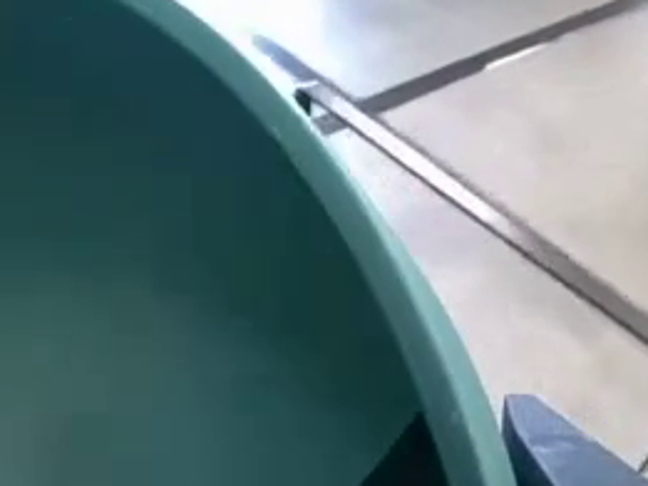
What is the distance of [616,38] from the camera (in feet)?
9.495

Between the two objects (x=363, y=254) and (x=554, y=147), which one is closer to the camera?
(x=363, y=254)

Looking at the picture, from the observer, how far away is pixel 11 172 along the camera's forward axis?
0.129m

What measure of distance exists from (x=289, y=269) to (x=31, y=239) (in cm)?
4.5

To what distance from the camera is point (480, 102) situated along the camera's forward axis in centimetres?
246.6

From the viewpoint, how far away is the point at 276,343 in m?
0.123

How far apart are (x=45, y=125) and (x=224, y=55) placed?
4.8 centimetres

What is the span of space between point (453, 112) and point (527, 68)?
43.3 centimetres

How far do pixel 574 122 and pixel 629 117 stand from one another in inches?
8.25

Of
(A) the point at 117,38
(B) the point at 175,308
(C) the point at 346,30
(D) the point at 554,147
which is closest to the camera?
(A) the point at 117,38

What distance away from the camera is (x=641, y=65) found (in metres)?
2.760

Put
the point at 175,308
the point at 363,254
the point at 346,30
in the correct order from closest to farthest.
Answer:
the point at 363,254, the point at 175,308, the point at 346,30

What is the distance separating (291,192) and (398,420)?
3.4 cm

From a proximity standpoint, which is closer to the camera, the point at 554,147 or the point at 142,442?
the point at 142,442

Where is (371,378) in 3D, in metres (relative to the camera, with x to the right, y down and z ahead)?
(0.007, 0.019, 0.112)

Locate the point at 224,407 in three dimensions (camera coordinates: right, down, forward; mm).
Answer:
(-15, 26, 130)

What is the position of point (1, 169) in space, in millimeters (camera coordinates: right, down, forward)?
(-48, -11, 129)

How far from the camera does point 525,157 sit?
7.479 feet

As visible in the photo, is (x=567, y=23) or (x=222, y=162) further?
(x=567, y=23)

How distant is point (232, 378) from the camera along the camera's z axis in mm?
129

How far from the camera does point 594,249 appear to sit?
2.011 meters

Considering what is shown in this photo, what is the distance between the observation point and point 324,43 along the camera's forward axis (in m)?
2.646

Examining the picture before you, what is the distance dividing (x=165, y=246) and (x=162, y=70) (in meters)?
0.028
